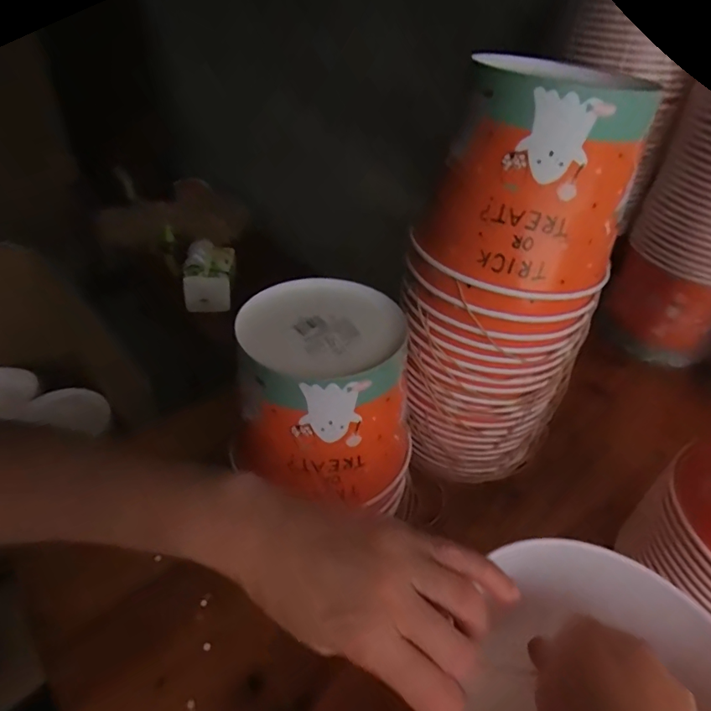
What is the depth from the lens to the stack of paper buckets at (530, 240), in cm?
41.1
